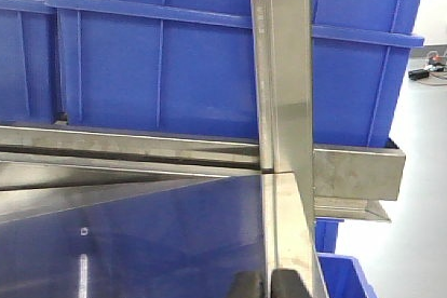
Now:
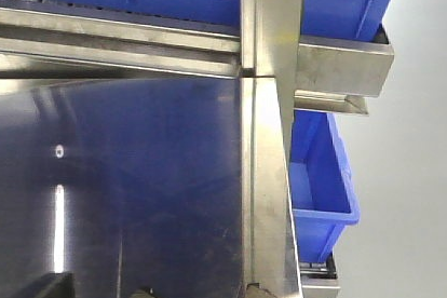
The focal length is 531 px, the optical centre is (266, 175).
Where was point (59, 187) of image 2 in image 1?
[83, 255]
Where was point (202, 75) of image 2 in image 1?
[226, 176]
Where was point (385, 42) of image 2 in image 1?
[395, 148]
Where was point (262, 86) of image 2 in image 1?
[282, 179]
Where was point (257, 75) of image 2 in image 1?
[276, 171]
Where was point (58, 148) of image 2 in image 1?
[84, 229]
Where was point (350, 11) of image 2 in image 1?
[358, 124]
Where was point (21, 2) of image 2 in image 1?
[63, 126]
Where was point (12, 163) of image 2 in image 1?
[41, 241]
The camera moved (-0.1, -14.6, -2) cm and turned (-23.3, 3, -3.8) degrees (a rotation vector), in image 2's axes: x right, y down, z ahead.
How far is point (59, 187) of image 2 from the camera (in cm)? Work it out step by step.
Same point in image 1: (83, 255)
Lens distortion: small
With the camera's turn undone = (83, 255) rotated by (23.3, -3, 3.8) degrees = (48, 21)
Parallax in y = 21 - 187 = -166 px
Pixels from centre = 21 - 175 = -154 px
Depth = (focal length * move down - pixels from centre * move ahead) / parallax = (531 * (-14.6) - (-154) * (-2)) / (-166) = (-7752.6 - 308) / (-166) = -8060.6 / (-166) = 48.6 cm
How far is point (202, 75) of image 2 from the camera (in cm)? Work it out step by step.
Same point in image 1: (226, 176)
Lens distortion: small
With the camera's turn undone = (226, 176) rotated by (23.3, -3, 3.8) degrees = (200, -57)
Parallax in y = -57 - 75 = -132 px
Pixels from centre = -57 - 175 = -232 px
Depth = (focal length * move down - pixels from centre * move ahead) / parallax = (531 * (-14.6) - (-232) * (-2)) / (-132) = (-7752.6 - 464) / (-132) = -8216.6 / (-132) = 62.2 cm
